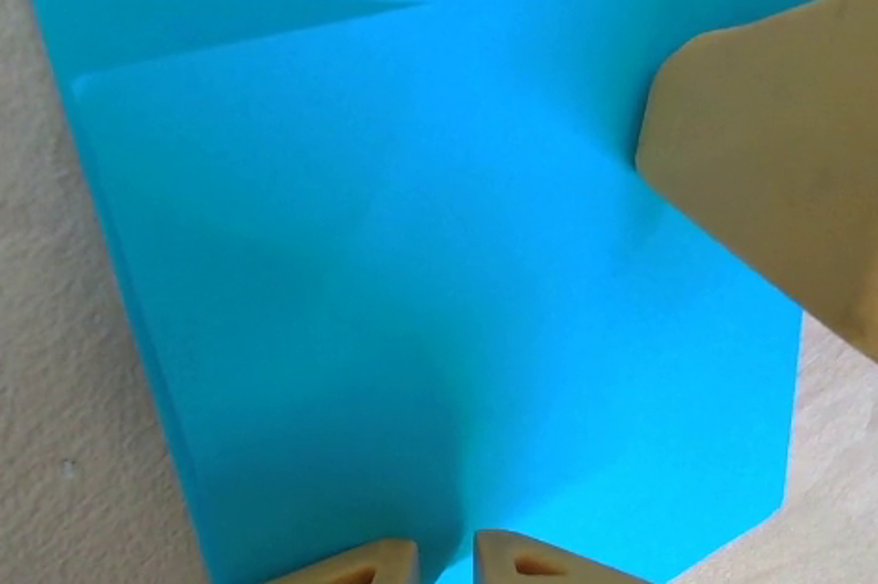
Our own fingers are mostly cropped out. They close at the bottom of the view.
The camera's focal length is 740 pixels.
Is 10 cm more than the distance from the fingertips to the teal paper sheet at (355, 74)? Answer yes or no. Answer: Yes
